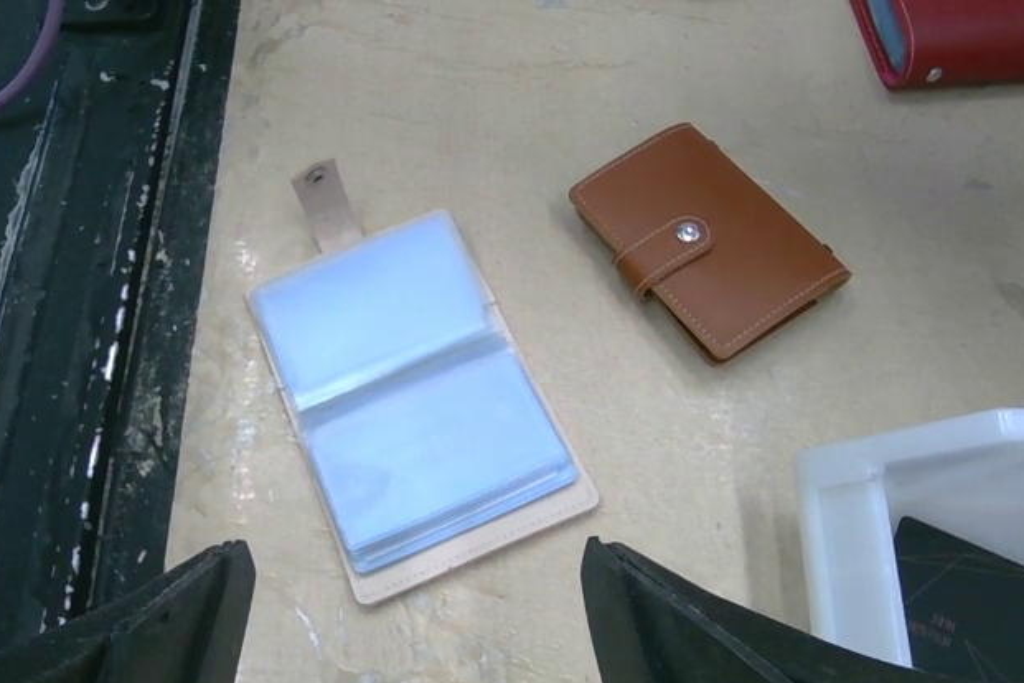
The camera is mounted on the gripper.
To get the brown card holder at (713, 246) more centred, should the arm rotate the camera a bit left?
no

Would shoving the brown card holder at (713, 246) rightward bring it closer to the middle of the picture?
no

